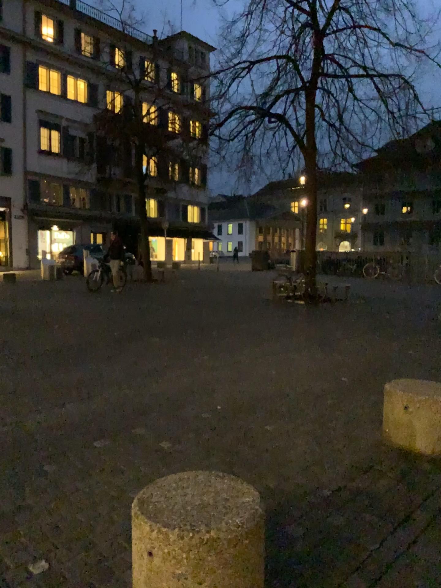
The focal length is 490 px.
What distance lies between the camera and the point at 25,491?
267 cm

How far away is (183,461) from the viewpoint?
3.11 metres

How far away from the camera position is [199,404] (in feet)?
14.2

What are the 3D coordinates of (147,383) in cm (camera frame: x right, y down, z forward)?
(-73, 97, 493)

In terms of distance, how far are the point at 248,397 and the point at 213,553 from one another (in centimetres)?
293

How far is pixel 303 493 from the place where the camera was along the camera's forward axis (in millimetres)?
2760

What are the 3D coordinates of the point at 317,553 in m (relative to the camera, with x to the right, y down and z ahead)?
(0.44, 1.20, 2.21)

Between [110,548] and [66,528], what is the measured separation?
0.93 ft

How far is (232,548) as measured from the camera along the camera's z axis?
1.67 metres

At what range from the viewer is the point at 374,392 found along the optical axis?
4.73 meters

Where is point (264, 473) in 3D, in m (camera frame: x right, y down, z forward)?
(0.27, 1.14, 3.01)

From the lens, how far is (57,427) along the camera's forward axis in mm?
3623

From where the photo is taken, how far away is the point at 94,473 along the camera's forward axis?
9.57 feet

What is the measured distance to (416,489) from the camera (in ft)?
9.29

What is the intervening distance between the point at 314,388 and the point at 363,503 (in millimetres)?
2206
